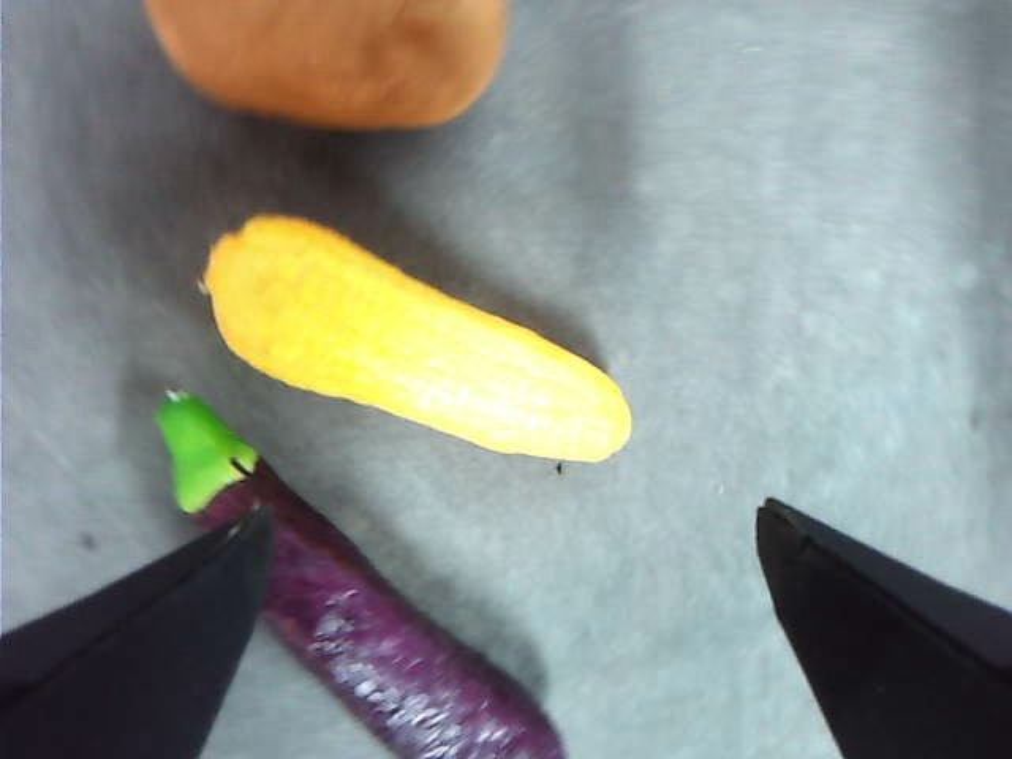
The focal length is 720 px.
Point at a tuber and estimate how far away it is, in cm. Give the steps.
Position in the image: (334, 54)
Edges: (173, 64), (498, 64)
Size in the image = 498 - 173 = 325 px
Actual size ≈ 8.7 cm
Depth = focal length · actual size / size in the image = 720 · 8.7 / 325 = 19.3 cm
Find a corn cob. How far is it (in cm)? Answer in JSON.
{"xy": [415, 353], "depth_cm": 20.0}
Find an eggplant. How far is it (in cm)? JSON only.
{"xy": [366, 634], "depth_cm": 20.4}
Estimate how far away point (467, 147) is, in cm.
24.0
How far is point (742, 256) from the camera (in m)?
0.27
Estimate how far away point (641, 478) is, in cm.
26.7
